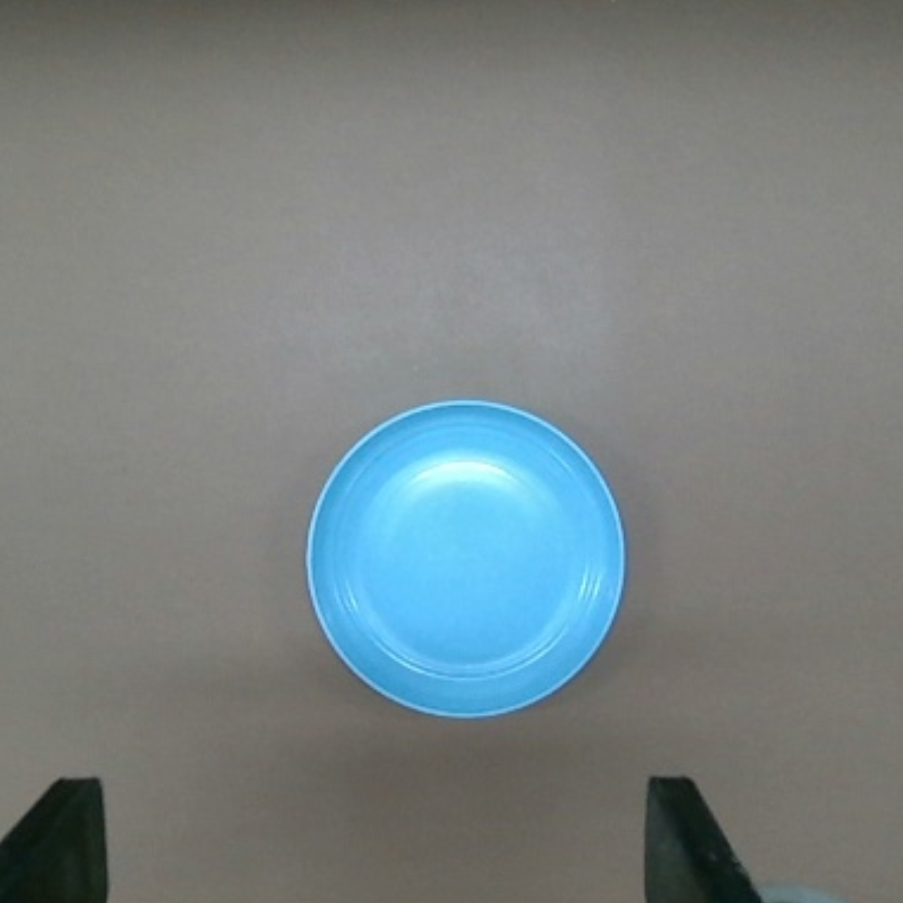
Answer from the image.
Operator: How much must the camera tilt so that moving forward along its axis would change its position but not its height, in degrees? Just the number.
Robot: 90
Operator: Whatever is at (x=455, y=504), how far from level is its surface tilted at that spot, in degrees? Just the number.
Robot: 0
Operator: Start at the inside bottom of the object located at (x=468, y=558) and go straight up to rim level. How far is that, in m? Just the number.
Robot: 0.017
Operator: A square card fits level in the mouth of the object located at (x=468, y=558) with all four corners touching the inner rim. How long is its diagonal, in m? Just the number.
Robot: 0.186
